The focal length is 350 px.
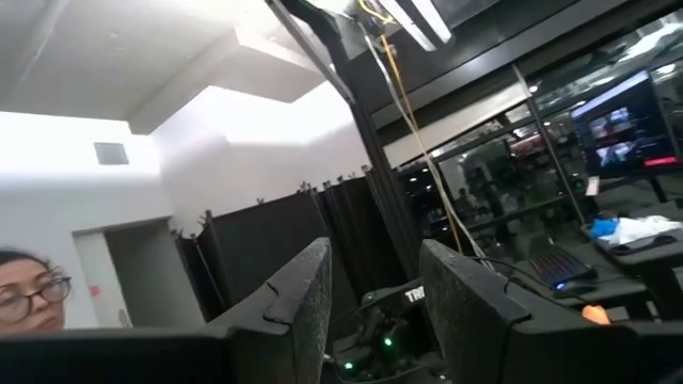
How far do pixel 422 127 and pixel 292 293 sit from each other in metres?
3.81

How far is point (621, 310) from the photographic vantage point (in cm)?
101.4

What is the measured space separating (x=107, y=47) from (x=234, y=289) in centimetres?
201.4

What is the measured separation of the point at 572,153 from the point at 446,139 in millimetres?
1164

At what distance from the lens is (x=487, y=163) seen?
3.58m

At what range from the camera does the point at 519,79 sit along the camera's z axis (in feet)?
10.79

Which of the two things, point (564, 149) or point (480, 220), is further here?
point (480, 220)

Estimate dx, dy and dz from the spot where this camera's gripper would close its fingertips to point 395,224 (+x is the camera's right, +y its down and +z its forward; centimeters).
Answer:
(10.1, 6.0, 71.5)

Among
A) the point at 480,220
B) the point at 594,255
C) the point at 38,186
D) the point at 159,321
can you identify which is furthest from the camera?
the point at 480,220

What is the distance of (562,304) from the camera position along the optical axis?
1.08m

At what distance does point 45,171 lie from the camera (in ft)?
9.32

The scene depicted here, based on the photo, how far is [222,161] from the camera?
3.27 meters

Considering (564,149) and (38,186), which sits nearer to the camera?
(38,186)

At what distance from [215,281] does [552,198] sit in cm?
315.0

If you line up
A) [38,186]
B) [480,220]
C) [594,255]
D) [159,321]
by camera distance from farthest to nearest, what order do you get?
[480,220] > [159,321] > [38,186] > [594,255]

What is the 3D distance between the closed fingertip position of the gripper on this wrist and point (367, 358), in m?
0.60

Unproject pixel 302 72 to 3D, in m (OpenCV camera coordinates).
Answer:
(-0.475, -1.241, 3.571)

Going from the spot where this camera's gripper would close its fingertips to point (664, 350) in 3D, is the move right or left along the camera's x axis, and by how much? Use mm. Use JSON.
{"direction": "right", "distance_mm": 23}

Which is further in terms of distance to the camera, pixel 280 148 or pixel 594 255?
pixel 280 148

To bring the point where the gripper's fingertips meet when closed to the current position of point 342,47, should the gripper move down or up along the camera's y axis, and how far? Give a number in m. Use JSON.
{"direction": "up", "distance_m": 0.378}

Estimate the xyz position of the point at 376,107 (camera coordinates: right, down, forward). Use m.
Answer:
(0.306, -0.931, 3.807)

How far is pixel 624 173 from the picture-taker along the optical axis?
1.23m

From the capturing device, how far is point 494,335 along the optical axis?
6.3 centimetres

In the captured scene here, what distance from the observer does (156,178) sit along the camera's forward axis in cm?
356.8

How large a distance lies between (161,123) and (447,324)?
3944 mm

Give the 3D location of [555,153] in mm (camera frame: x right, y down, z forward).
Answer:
(1963, -367, 3253)

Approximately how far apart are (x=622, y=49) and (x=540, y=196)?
4.748 ft
